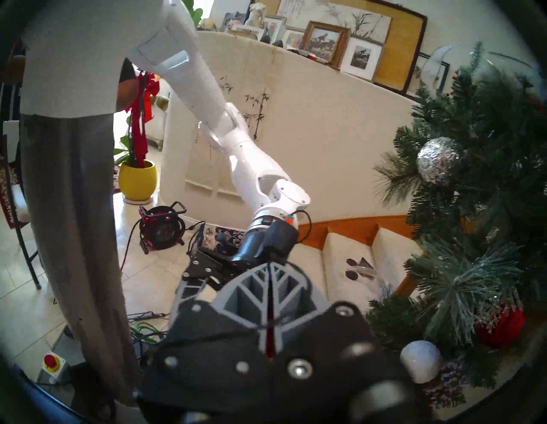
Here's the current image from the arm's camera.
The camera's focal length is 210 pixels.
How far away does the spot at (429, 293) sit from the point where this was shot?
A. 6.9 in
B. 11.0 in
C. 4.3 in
B. 11.0 in
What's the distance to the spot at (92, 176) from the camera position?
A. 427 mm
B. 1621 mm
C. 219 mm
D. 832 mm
C. 219 mm
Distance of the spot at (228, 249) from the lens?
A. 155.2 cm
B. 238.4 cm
A. 155.2 cm
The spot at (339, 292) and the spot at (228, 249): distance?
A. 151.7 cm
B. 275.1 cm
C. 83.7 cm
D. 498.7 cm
C. 83.7 cm
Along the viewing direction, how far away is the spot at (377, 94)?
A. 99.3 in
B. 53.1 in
B. 53.1 in
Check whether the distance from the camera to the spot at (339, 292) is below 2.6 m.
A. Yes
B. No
A. Yes
